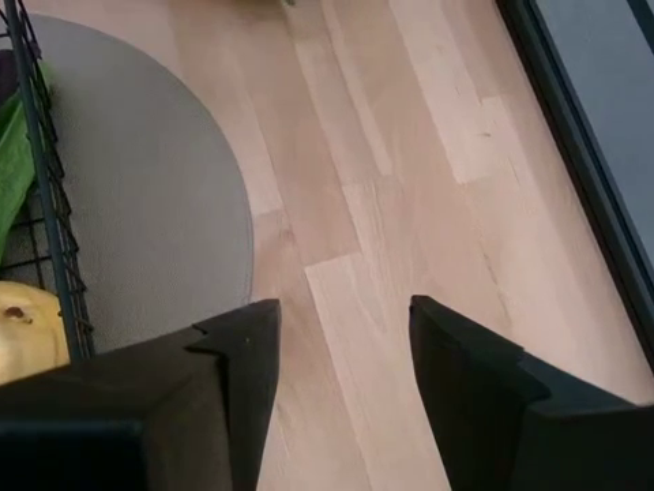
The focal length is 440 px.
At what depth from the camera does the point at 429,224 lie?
36.1 centimetres

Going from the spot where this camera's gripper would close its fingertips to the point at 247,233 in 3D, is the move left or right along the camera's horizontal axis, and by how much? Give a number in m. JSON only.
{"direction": "left", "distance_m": 0.064}

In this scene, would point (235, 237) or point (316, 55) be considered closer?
point (235, 237)

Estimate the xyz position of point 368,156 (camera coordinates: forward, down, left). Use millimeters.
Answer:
(364, -73, -33)

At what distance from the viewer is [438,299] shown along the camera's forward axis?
13.76 inches

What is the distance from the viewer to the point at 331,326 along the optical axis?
331 millimetres

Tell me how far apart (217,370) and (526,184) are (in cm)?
37.4

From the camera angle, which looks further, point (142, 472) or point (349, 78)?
point (349, 78)

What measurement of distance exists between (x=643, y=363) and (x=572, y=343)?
0.204 ft

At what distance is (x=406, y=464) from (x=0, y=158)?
0.336 metres

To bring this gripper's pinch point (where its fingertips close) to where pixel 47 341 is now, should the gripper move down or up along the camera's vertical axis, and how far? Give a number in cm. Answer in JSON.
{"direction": "down", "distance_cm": 2.6}

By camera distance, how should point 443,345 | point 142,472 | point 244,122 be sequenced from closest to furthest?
point 142,472 → point 443,345 → point 244,122

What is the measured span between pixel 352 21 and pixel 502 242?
0.751 ft

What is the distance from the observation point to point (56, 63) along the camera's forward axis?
1.093 ft

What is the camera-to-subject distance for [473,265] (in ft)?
1.181

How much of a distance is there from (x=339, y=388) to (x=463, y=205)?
17.7 cm

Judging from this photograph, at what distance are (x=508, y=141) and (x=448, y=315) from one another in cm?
33.8

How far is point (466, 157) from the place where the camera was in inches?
14.91

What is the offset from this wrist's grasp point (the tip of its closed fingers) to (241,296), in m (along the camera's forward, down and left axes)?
(0.213, 0.019, 0.067)

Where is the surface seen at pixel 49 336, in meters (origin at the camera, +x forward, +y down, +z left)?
(0.194, 0.042, 0.128)

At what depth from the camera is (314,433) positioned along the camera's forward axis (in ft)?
1.028

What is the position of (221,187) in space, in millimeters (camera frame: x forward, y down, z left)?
(337, -45, 82)

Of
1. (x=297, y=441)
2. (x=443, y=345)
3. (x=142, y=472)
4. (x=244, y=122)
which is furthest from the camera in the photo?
(x=244, y=122)

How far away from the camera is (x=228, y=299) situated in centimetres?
32.1

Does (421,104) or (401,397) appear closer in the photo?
(401,397)

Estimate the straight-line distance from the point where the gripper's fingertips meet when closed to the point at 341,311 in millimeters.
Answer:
227

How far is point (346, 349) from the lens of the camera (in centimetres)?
32.9
